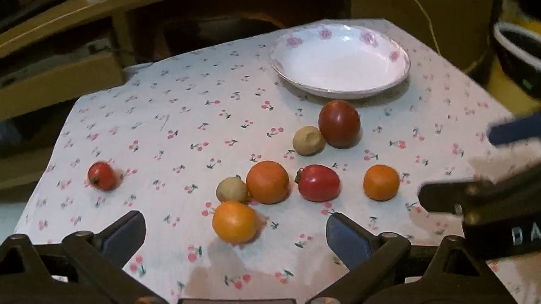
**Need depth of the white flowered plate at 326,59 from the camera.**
38.6 centimetres

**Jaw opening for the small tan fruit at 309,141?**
2.8 centimetres

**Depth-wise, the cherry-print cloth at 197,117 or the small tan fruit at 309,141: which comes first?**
the small tan fruit

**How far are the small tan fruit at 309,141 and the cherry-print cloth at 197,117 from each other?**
13.8 centimetres

